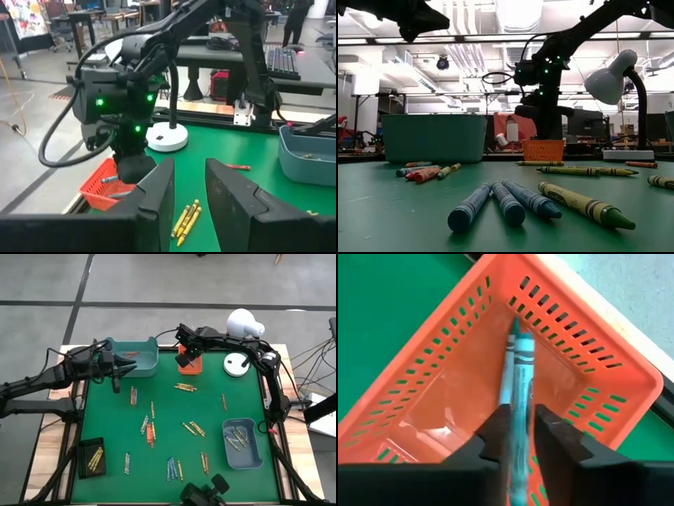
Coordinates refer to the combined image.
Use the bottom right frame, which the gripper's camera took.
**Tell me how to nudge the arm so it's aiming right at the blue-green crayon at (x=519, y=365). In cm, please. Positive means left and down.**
(+0, -3)

